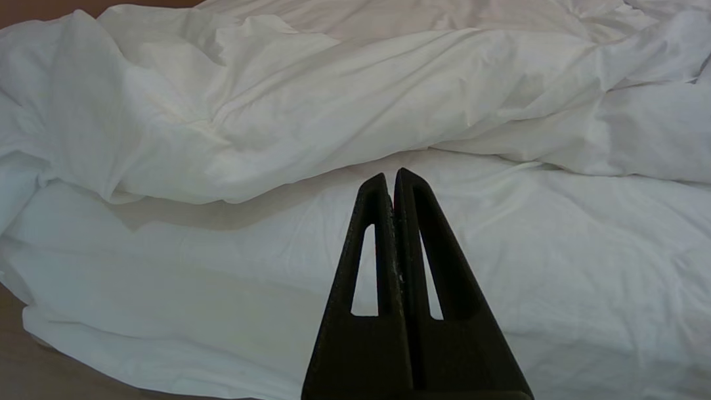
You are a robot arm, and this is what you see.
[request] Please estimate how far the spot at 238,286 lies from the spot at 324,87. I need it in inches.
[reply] 10.0 inches
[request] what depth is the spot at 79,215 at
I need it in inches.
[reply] 21.6 inches
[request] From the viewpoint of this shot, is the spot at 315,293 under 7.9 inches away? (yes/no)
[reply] no
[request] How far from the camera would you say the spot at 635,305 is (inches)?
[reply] 18.1 inches
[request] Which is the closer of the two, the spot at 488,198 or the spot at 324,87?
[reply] the spot at 324,87
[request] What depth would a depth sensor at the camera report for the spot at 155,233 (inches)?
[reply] 20.6 inches
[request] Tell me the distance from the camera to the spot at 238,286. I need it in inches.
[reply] 20.3 inches
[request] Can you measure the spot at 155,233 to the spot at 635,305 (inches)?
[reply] 21.9 inches
